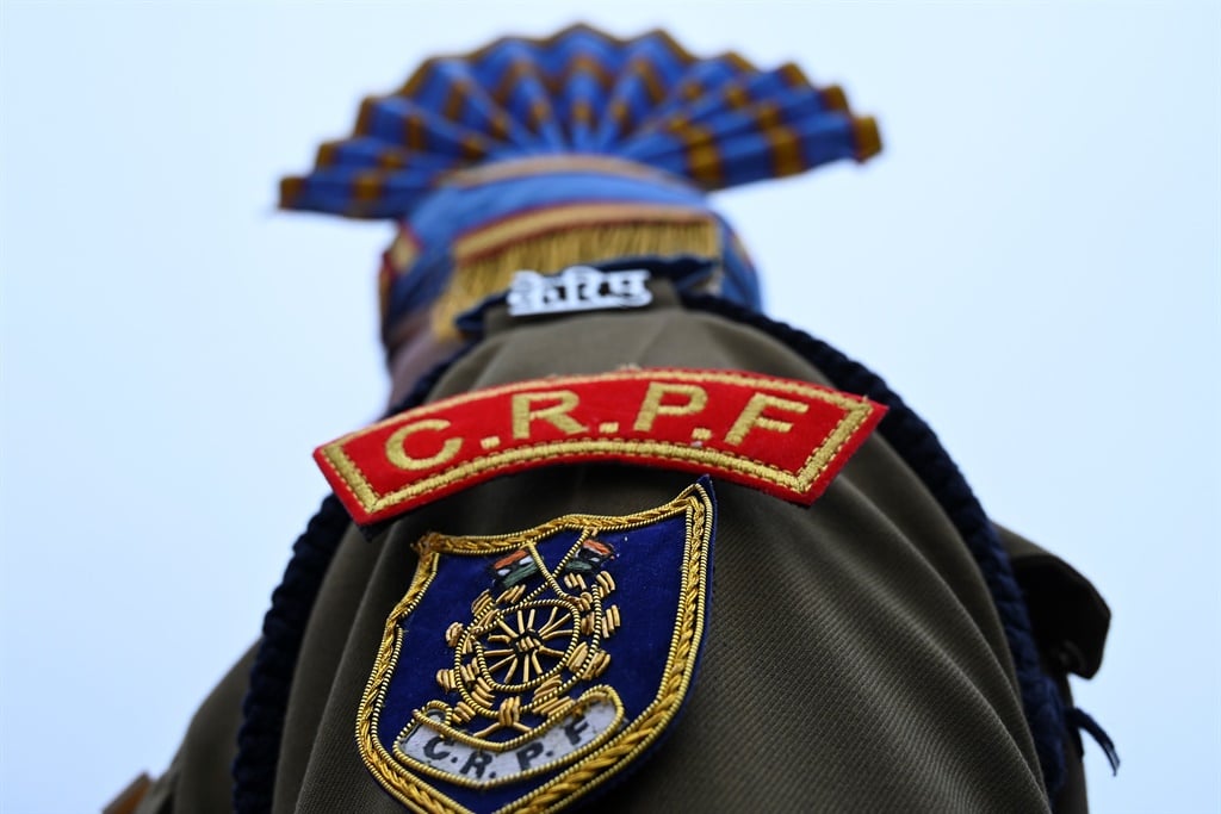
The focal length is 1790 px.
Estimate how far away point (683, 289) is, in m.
0.407
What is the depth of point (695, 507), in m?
0.288
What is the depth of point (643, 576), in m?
0.279
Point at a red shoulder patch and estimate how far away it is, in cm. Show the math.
Location: (602, 428)
Endpoints: (314, 453), (885, 409)
Size in pixels = √((885 - 314)² + (453 - 409)²) = 573 px
Real size ≈ 10.0 cm
Distance = focal length · real size / size in pixels = 1790 · 10.0 / 573 = 31.2 cm
